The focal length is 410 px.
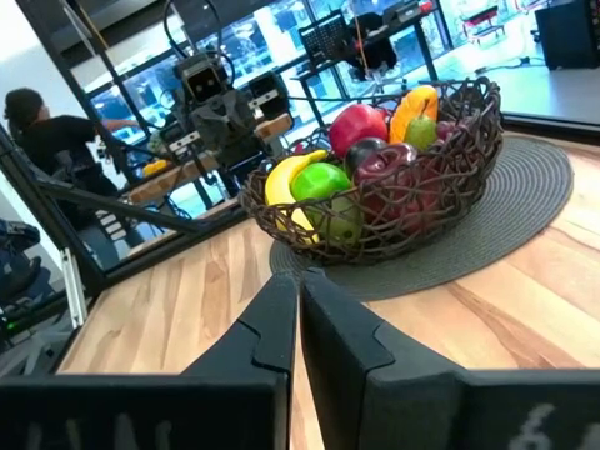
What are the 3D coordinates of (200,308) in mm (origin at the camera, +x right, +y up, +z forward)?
(-135, -112, 541)

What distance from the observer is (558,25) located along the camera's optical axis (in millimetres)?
3432

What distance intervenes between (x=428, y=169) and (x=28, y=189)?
676mm

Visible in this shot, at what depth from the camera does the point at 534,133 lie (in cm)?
57.0

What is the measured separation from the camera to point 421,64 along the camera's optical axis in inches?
167.03

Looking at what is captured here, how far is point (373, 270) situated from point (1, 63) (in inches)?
156.95

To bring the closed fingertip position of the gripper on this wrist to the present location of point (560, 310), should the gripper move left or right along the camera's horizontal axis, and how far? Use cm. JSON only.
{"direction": "right", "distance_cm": 18.0}

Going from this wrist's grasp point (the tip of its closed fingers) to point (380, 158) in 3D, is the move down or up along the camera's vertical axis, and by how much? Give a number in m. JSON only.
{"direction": "up", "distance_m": 0.086}

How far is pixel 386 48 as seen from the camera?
4107 millimetres

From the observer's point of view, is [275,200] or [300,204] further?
[275,200]

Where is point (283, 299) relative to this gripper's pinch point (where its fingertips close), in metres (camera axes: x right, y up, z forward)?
(-0.005, 0.003, -0.024)

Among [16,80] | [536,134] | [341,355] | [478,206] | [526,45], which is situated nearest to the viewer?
[341,355]

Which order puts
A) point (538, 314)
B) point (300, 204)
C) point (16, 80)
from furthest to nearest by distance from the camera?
point (16, 80) → point (300, 204) → point (538, 314)

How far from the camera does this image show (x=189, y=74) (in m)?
0.558

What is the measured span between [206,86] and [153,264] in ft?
1.284

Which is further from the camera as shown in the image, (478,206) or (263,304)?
(478,206)

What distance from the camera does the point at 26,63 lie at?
321.3cm

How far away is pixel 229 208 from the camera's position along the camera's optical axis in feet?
2.656

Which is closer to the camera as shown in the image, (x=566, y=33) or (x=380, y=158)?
(x=380, y=158)

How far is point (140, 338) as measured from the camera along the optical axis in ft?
1.766

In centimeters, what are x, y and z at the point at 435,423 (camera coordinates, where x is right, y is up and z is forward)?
(1.3, -1.9, 4.1)

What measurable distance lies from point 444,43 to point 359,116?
14.095 ft

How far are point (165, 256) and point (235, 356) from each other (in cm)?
78.3

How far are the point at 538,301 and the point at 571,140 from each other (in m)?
0.299

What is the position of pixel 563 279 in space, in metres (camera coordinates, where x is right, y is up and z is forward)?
(0.199, -0.041, 0.323)

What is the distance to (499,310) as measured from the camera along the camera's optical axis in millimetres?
322

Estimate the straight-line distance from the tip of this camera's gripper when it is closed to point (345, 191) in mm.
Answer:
277
